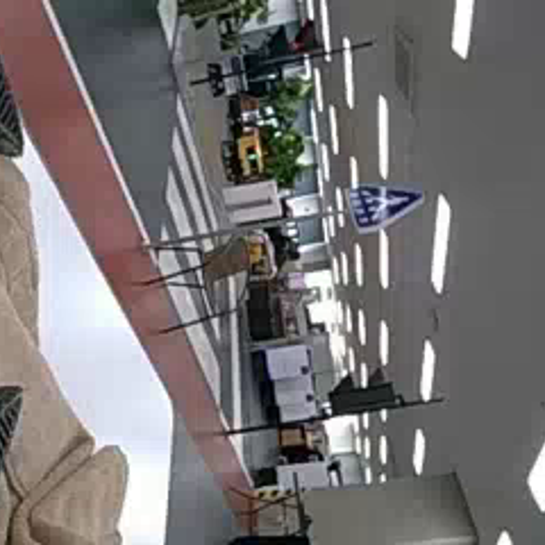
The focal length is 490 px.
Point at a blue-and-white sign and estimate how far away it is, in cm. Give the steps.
Position in the image: (387, 207)
Opposite edges: (350, 208), (412, 208)
Size in the image = 412 - 350 = 62 px
Physical size: about 40.0 cm
Depth = focal length * physical size / size in the image = 490 * 40.0 / 62 = 316.1 cm
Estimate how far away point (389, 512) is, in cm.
573.5
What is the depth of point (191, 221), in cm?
569.8
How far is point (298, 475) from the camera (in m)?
7.266
